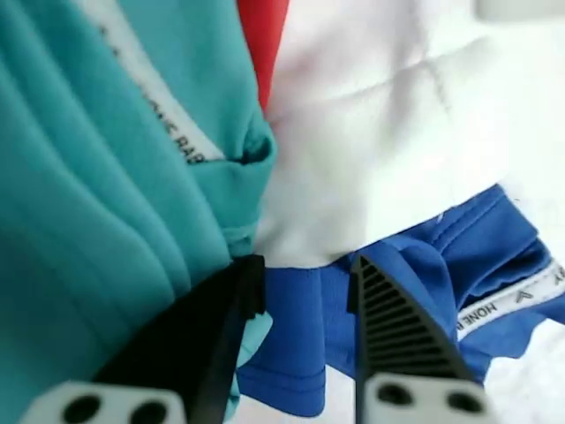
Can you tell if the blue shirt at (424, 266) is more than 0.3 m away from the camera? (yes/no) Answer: No
